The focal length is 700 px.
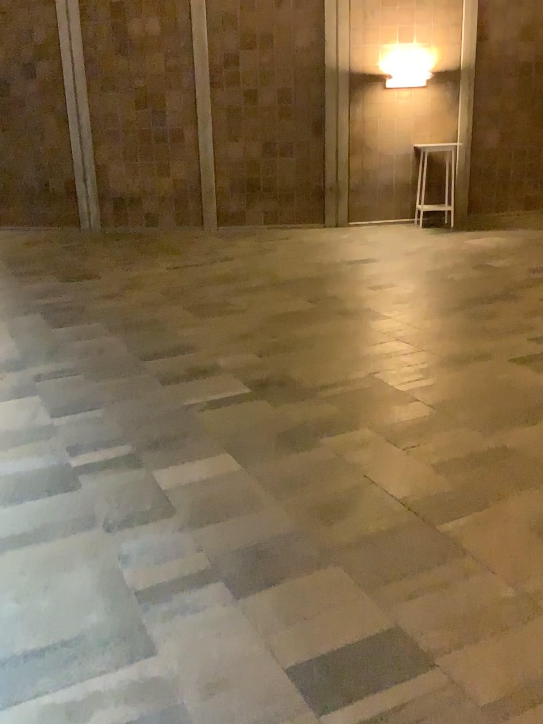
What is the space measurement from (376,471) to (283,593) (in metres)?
0.98

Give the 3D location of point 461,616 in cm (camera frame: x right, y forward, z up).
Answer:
(61, 229, -82)

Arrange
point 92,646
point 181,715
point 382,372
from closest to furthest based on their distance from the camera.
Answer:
point 181,715, point 92,646, point 382,372

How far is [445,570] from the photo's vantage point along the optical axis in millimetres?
2520

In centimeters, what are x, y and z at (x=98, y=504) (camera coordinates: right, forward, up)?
(-74, 303, -61)

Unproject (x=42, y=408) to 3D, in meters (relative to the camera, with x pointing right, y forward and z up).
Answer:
(-1.34, 4.09, -0.27)

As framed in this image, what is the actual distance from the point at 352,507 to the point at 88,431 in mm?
1566

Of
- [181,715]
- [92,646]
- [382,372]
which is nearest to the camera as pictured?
[181,715]

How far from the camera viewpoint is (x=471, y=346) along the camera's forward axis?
4971 mm

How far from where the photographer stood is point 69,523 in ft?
9.44

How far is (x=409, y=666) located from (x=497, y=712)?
27cm

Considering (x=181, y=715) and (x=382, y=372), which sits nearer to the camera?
(x=181, y=715)

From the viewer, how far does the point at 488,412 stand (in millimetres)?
3874

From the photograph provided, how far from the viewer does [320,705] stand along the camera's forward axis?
6.45 ft

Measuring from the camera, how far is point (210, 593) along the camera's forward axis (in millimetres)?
2430

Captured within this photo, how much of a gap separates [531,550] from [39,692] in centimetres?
173

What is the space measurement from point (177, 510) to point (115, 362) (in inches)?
82.1

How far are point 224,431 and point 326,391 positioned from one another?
77cm

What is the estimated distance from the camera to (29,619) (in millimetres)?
2317

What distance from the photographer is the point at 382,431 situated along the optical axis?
366 centimetres

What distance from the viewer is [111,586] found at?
2476mm

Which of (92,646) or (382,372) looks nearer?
(92,646)
